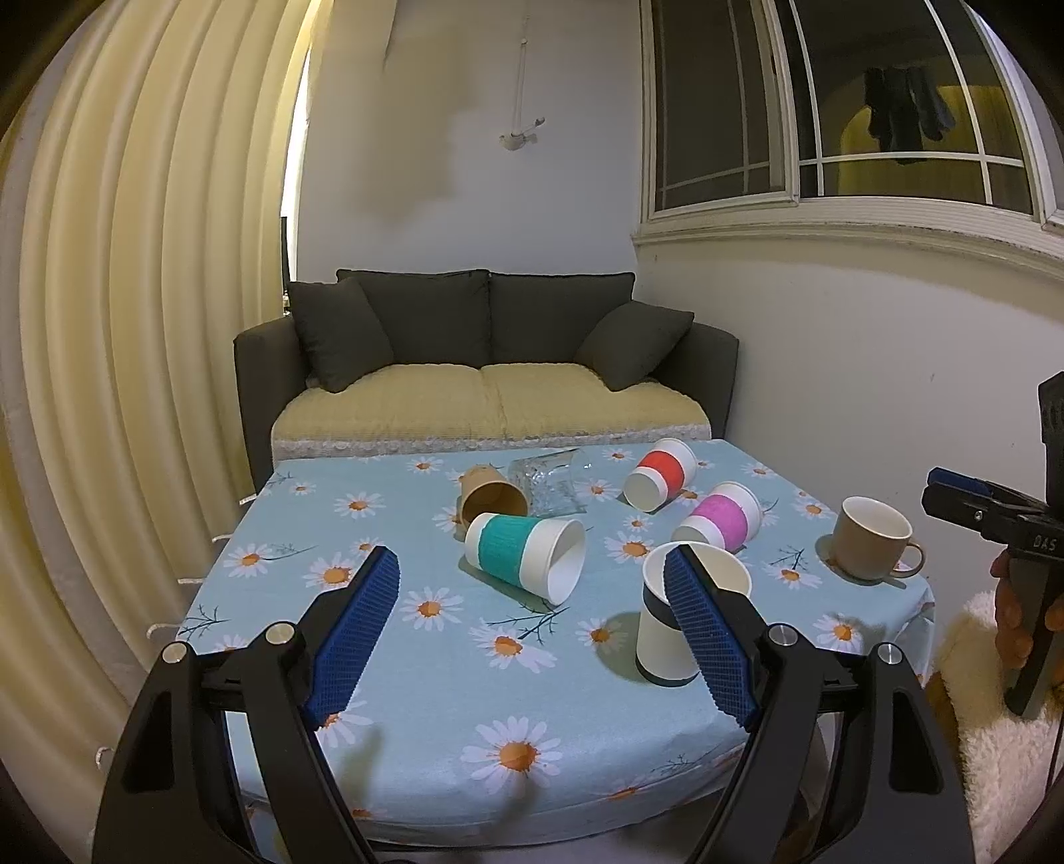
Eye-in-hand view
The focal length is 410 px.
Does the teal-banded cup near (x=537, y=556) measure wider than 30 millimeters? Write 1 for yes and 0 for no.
1
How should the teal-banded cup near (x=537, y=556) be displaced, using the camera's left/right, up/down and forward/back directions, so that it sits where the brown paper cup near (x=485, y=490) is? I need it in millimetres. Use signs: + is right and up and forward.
[-52, 41, 99]
